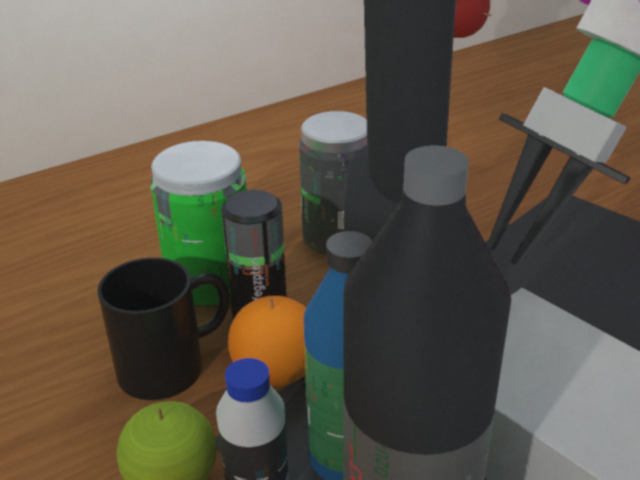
Depth-wise, of the can @ (253, 247) and the bottle @ (424, 334), the nearer is the bottle.
Along the camera's viewing axis, the spot at (21, 104) is 96.2 centimeters out.
Looking through the camera, the jar @ (195, 207) is about 70.9 centimeters away.
Between the mug @ (159, 334) and the spot at (138, 187), the nearer to the camera turns out to be the mug @ (159, 334).
The straight-line distance between the mug @ (159, 334) and the bottle @ (424, 334) is 31.5 centimeters.
Measured from the camera, the spot at (233, 477) is 56.8 centimeters away.
From where the picture was taken, the spot at (361, 109) is about 115.1 centimeters away.
Taking the spot at (139, 441) as the reference, the spot at (212, 409) is farther away by 10.8 centimeters.
